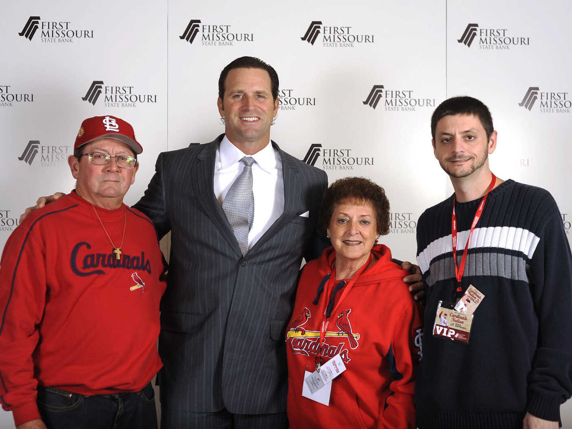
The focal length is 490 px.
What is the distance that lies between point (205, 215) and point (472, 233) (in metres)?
1.02

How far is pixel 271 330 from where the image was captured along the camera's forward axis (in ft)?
6.53

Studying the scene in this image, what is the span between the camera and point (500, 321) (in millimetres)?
1606

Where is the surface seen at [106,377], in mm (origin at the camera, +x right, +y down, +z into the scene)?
(-620, 564, 1676)

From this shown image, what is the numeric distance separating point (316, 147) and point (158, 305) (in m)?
1.47

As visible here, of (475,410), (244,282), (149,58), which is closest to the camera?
(475,410)

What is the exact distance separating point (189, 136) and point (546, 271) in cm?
210

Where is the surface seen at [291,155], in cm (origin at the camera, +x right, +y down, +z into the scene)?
(3, -30, 250)

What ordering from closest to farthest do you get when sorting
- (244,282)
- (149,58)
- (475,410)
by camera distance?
(475,410) → (244,282) → (149,58)

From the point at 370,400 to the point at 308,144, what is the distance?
166 cm

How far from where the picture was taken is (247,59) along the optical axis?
6.98ft

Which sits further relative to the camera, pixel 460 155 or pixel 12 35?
pixel 12 35

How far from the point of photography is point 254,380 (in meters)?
1.95

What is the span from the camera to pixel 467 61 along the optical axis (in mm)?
3013

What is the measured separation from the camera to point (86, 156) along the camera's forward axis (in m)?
1.83

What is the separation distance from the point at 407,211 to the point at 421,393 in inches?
59.3

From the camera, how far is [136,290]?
181cm

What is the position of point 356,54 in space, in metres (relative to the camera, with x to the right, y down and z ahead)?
(0.44, -0.99, 3.00)

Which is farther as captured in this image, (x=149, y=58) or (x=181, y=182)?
(x=149, y=58)

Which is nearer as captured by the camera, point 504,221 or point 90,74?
point 504,221

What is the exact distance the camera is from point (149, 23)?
9.69 ft

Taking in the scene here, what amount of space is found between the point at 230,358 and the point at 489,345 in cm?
95

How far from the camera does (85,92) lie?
2.97 m
